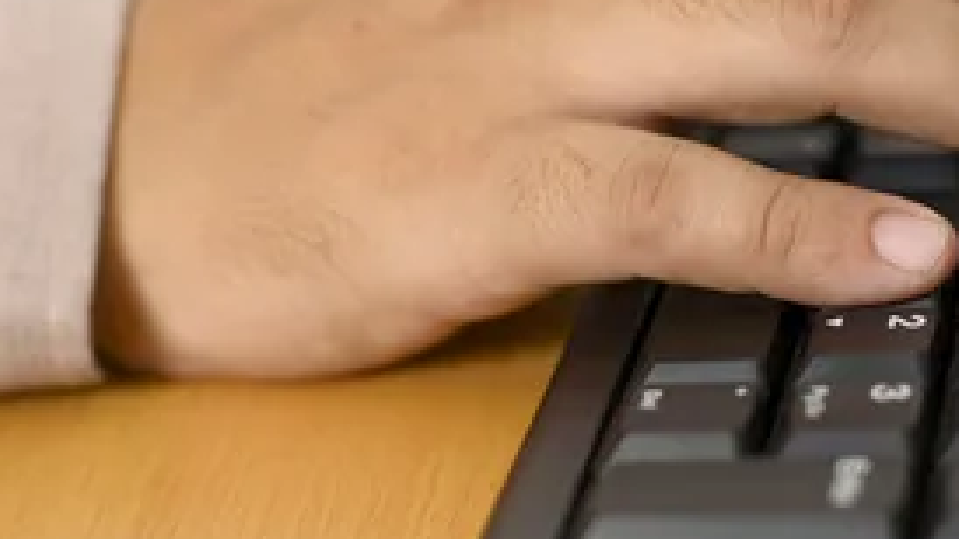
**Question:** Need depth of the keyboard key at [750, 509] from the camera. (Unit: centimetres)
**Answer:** Around 45.7 centimetres

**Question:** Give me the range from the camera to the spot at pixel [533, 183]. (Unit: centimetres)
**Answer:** Around 51.0 centimetres

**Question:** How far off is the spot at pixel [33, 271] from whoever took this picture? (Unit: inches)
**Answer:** Around 20.9 inches

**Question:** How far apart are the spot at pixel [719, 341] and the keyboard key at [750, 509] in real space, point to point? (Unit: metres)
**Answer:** Around 0.041 metres

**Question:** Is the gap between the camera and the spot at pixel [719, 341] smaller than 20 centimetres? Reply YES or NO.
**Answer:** NO

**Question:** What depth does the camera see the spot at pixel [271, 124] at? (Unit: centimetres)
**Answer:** Around 53.7 centimetres

